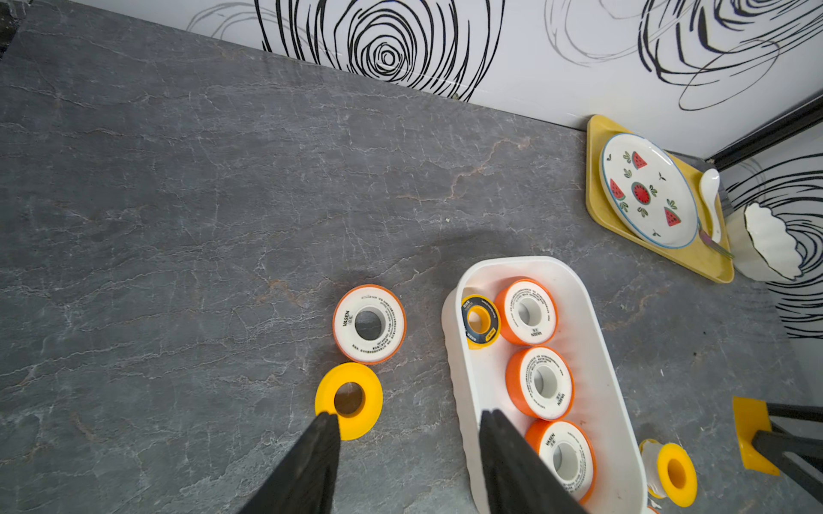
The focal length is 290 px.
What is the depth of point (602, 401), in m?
0.305
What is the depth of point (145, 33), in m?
0.325
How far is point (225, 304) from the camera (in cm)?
26.6
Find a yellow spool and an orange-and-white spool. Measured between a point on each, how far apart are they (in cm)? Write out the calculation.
Yellow spool: at (358, 422), depth ≈ 24.6 cm
Orange-and-white spool: at (524, 302), depth ≈ 34.5 cm
Gap across the image ≈ 19.9 cm
Depth gap = 34.5 − 24.6 = 9.9 cm
Total distance = √(gap across the image² + depth gap²) = √(19.9² + 9.9²) = 22.2 cm
